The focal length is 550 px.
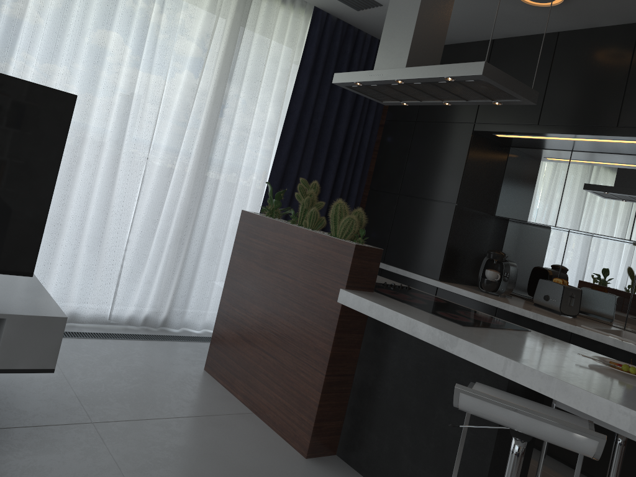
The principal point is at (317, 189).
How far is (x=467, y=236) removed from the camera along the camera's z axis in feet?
13.3

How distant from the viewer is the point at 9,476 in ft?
5.90

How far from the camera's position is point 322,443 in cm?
245

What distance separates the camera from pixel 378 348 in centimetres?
244

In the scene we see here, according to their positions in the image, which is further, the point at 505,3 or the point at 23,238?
the point at 505,3

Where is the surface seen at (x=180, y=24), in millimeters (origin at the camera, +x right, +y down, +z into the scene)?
(-914, -1096, 3645)

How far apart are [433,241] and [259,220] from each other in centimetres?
152

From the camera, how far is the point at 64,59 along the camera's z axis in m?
3.26

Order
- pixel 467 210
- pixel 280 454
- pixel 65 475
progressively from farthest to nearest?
pixel 467 210 > pixel 280 454 > pixel 65 475

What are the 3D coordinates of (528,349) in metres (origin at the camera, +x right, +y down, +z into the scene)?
(0.76, 0.58, 1.98)

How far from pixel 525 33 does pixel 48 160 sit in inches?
122

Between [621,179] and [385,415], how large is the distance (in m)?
2.31

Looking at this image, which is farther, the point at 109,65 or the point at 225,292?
the point at 109,65

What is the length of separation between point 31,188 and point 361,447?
1.72 m

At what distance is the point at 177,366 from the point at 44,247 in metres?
1.08

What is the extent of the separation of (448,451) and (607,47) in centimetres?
254

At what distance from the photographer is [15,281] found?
2.26 metres

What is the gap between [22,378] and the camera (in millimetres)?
2540

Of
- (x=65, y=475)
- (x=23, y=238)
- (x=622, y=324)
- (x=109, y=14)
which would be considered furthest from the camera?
(x=622, y=324)

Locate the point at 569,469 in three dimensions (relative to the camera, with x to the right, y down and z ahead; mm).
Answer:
(1374, 1529, 2993)

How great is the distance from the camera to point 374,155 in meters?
4.71

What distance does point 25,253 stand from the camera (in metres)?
2.03

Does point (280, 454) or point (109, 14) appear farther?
point (109, 14)
